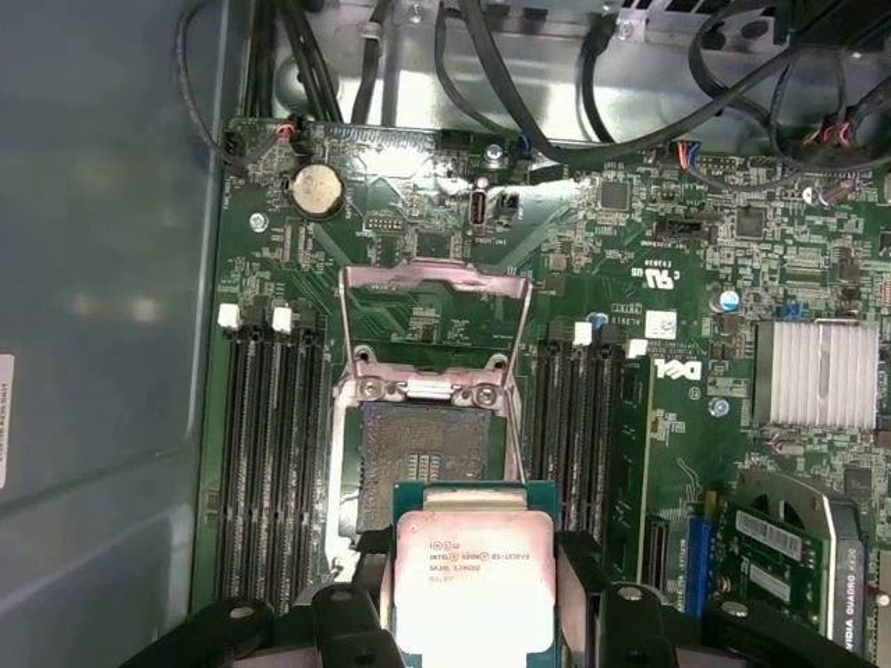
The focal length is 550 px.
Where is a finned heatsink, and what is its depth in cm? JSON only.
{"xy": [817, 368], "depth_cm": 22.3}
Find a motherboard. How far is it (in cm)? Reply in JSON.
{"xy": [447, 306], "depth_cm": 22.9}
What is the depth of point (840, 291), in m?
0.23
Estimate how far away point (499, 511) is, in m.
0.15
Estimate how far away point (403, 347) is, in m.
0.23
